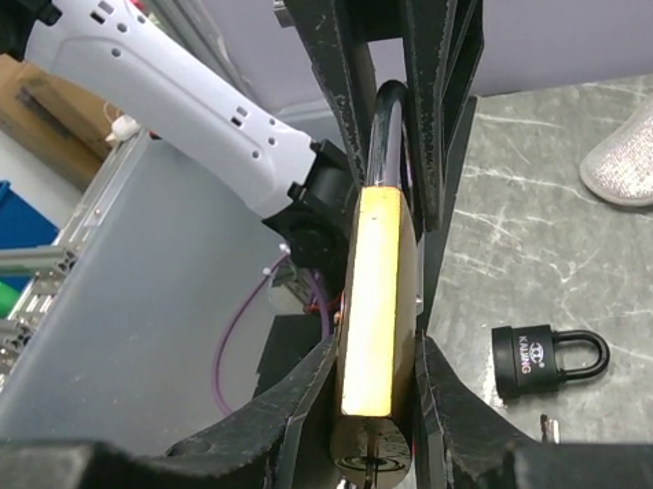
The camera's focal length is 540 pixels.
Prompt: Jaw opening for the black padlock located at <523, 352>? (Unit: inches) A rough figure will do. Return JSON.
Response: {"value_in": 2}

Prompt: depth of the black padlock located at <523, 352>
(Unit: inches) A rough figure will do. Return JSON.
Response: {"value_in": 17}

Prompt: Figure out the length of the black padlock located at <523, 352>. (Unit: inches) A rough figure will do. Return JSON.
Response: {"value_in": 3}

